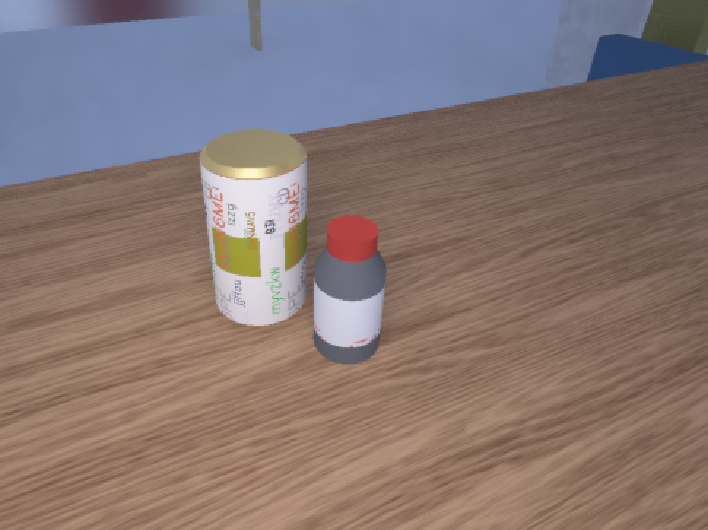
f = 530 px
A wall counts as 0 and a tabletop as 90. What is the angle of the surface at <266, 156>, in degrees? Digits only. 90
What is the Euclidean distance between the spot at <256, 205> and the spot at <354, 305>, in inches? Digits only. 3.3
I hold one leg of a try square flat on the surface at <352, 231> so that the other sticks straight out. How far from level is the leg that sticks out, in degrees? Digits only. 90
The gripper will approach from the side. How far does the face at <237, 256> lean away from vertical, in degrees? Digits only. 0
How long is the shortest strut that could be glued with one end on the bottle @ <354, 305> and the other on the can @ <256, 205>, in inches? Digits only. 0.7
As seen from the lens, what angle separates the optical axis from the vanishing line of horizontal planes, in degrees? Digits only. 37
